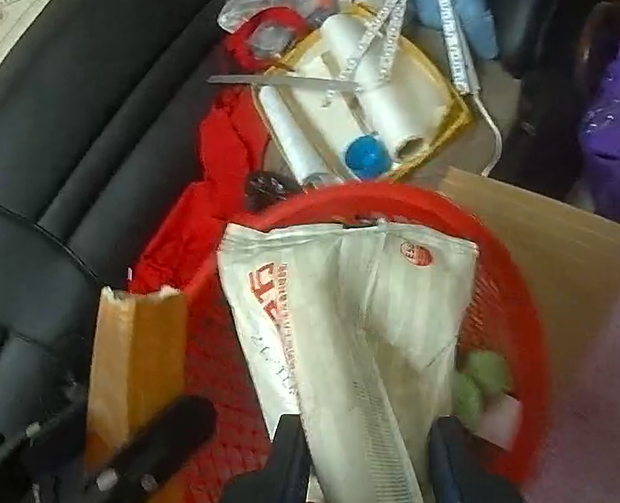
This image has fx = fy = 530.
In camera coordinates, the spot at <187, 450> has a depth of sixteen centimetres.
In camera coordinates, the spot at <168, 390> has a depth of seventeen centimetres.
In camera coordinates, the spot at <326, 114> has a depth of seventy-seven centimetres.
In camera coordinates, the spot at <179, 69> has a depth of ninety-six centimetres.
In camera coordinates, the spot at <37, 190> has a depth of ninety centimetres.
